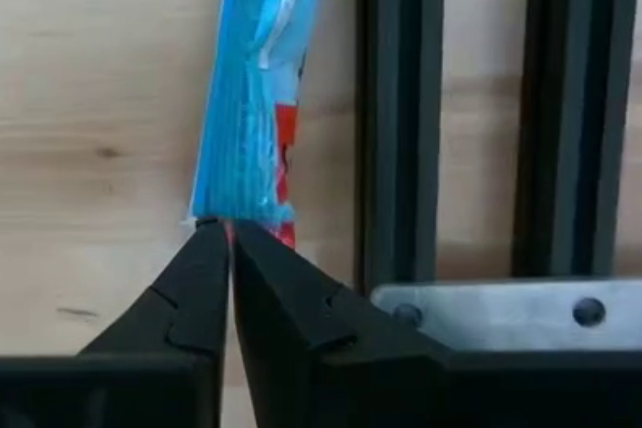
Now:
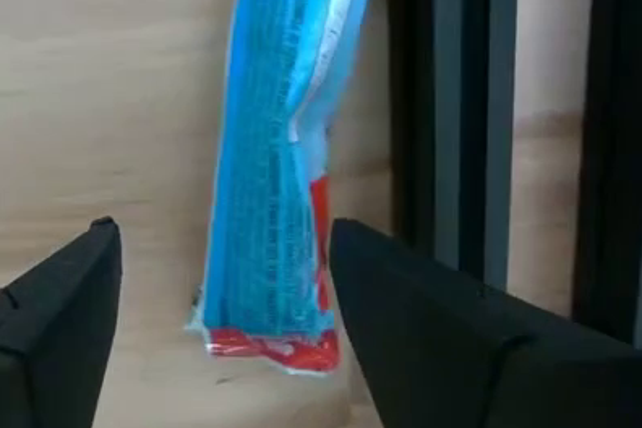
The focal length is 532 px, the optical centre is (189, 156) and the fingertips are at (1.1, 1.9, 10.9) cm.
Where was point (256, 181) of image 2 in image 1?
[232, 96]
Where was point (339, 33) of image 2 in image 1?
out of view
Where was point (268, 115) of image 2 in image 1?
[244, 47]
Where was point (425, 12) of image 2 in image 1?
out of view
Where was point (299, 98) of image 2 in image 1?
[266, 33]
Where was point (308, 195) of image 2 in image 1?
[273, 110]
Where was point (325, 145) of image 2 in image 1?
[296, 82]
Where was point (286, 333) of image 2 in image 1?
[252, 217]
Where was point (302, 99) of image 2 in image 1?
[269, 35]
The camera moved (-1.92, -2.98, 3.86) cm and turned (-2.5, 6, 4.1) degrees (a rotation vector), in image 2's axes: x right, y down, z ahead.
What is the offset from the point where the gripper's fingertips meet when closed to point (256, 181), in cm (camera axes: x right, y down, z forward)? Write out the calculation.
Same point in image 1: (232, 96)
Lens distortion: small
With the camera's turn undone = (232, 96) rotated by (2.5, -6, -4.1) degrees = (171, 72)
Parallax in y = 72 − 181 = -109 px
Pixels from centre = 72 − 156 = -84 px
Depth = (focal length × move down − pixels from centre × move ahead) ÷ parallax = (532 × (-2.98) − (-84) × 3.86) ÷ (-109) = (-1585.36 − (-324.24)) ÷ (-109) = -1261.12 ÷ (-109) = 11.6 cm
Right of the camera = (x − centre x) × depth ÷ focal length = (256 − 189) × 11.6 ÷ 532 = 1.5 cm
Down from the camera = (y − centre y) × depth ÷ focal length = (181 − 156) × 11.6 ÷ 532 = 0.5 cm
From the fingertips = (right, down, depth) − fingertips = (1.5, 0.5, 11.6) − (1.1, 1.9, 10.9) = (0.4, -1.4, 0.7) cm
Would closing now pinch that exact spot? maybe
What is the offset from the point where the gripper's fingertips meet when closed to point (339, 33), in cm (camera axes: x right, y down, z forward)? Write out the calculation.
Same point in image 1: out of view, so can't triangulate
Depth by eye ≈ 10.8 cm
Right of the camera = (x − centre x) × depth ÷ focal length = (339 − 189) × 10.8 ÷ 532 = 3.0 cm
Down from the camera = (y − centre y) × depth ÷ focal length = (33 − 156) × 10.8 ÷ 532 = -2.5 cm
From the fingertips = (right, down, depth) − fingertips = (3.0, -2.5, 10.8) − (1.1, 1.9, 10.9) = (1.9, -4.4, -0.1) cm
Would closing now pinch that exact spot? no
